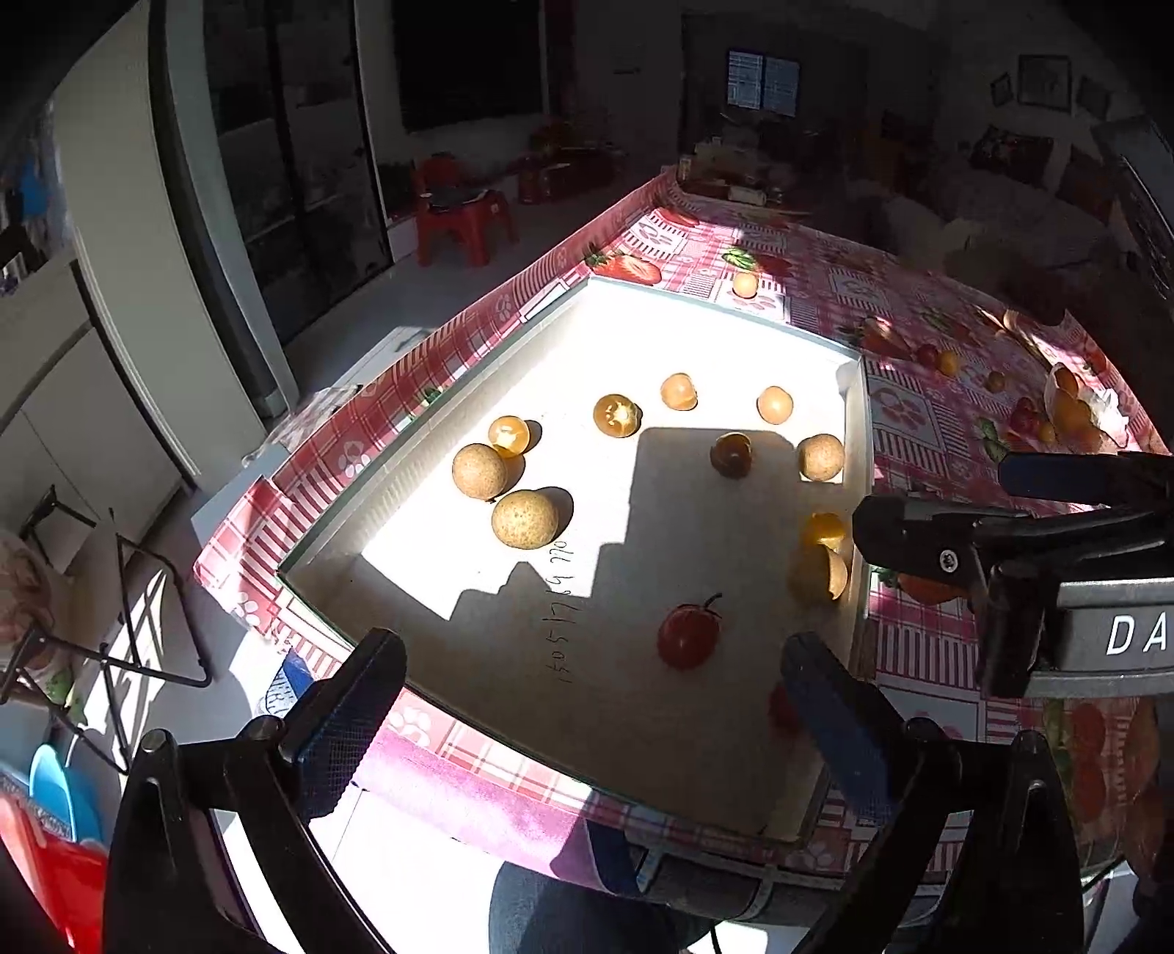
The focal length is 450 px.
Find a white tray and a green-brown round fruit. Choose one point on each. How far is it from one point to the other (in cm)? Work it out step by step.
White tray: at (405, 555), depth ≈ 18.9 cm
Green-brown round fruit: at (523, 514), depth ≈ 17.7 cm
Difference in the image plane ≈ 5.9 cm
Depth difference = 18.9 − 17.7 = 1.2 cm
Total distance = √(difference in the image plane² + depth difference²) = √(5.9² + 1.2²) = 6.0 cm
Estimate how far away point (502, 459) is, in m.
0.204
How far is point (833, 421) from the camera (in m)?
0.253
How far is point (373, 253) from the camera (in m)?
1.656
